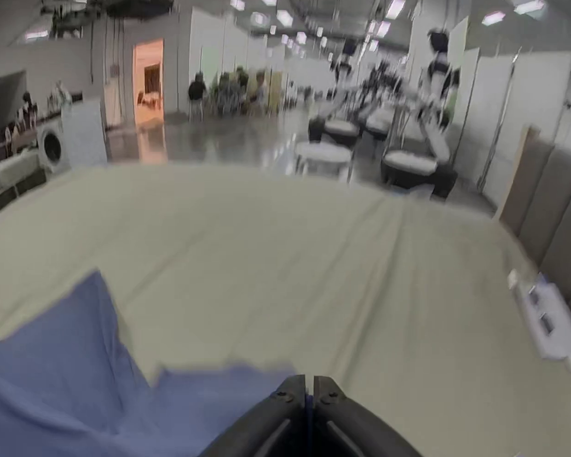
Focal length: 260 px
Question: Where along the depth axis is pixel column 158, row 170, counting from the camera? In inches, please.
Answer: Around 36.7 inches.

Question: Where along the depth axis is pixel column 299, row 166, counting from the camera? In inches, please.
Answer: Around 51.2 inches.

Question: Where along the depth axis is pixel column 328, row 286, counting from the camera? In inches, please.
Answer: Around 16.2 inches.

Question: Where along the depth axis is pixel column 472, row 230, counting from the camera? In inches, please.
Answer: Around 25.2 inches.

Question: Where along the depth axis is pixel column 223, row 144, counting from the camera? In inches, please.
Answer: Around 156.9 inches.

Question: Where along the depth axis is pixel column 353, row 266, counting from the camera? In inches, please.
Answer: Around 18.2 inches.

